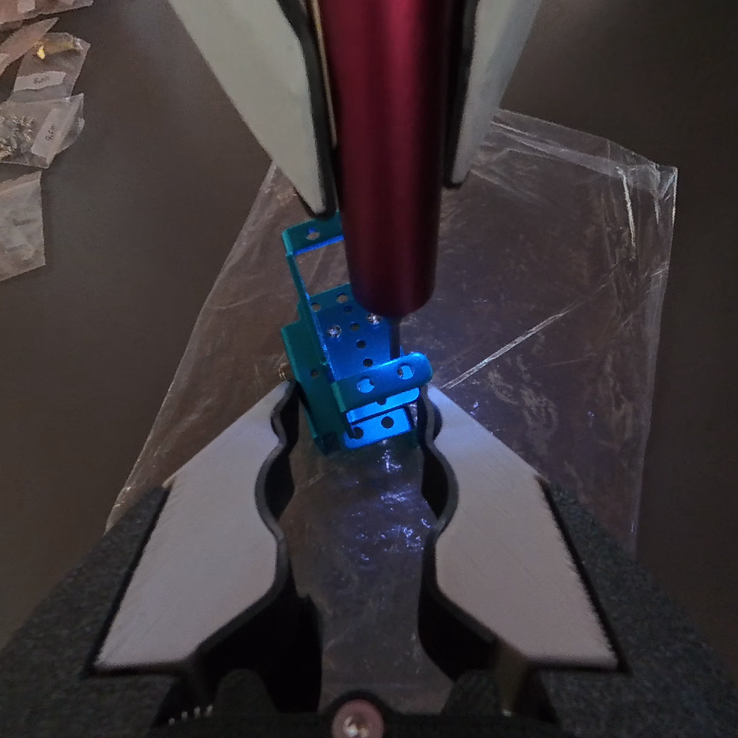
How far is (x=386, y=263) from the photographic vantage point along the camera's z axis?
98 mm

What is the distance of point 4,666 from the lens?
5.6 cm

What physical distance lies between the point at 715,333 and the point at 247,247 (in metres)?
0.187

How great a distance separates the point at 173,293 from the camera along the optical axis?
0.202 m

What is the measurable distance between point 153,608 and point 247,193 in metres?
0.196

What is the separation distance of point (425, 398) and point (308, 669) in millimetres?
93

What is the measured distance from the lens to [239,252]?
0.680 ft

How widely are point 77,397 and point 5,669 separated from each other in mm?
149

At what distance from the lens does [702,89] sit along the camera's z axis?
0.223m

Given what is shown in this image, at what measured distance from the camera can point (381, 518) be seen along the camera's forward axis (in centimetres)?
15.2

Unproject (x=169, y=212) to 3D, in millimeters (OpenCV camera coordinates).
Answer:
(-92, -70, 222)

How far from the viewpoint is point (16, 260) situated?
0.714 ft

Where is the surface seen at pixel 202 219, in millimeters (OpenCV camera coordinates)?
(-76, -66, 218)

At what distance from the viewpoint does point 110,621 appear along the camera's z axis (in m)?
0.062
